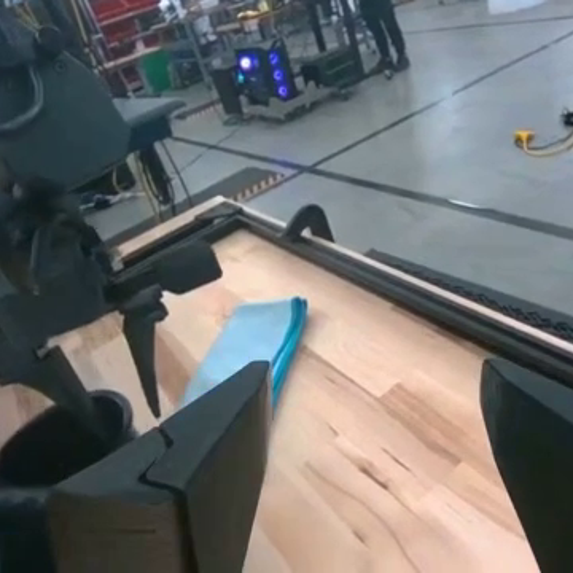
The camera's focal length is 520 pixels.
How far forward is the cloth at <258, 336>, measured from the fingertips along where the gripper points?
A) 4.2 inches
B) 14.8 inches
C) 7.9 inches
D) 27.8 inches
B
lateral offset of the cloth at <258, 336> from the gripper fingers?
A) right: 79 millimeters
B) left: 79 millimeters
B
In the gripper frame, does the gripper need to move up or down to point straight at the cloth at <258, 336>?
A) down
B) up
A
